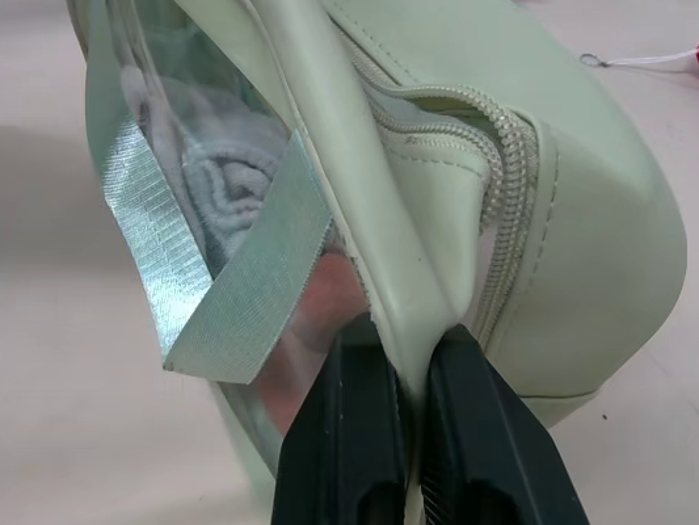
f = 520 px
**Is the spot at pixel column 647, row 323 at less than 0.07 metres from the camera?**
no

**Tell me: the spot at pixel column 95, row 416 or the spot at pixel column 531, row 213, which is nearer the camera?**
the spot at pixel column 531, row 213

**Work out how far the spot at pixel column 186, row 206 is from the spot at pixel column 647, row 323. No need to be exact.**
0.12 metres

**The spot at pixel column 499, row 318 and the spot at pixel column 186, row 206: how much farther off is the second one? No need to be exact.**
0.05 metres

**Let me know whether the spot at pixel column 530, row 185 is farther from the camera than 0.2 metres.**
no

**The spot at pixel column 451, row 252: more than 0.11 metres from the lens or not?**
no

